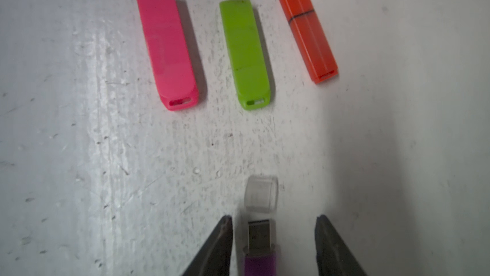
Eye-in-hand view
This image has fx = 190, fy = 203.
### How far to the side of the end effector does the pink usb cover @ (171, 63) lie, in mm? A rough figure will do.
53 to the left

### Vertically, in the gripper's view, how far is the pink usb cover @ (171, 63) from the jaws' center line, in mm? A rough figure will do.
66 up

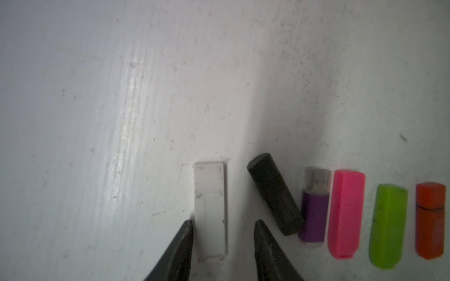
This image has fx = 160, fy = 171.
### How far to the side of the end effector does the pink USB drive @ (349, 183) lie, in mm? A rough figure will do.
84 to the right

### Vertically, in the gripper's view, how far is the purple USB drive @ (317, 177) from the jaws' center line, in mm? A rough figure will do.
21 up

